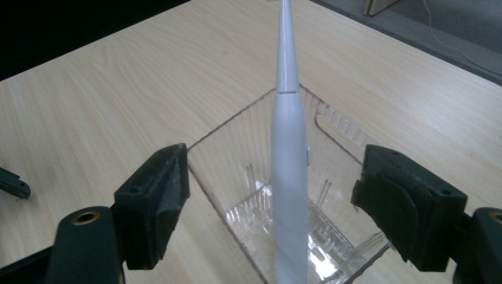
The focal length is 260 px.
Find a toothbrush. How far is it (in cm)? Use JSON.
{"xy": [290, 198], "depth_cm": 16.2}
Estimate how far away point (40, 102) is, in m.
0.362
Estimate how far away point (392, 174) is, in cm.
8.1
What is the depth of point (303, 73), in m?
0.354
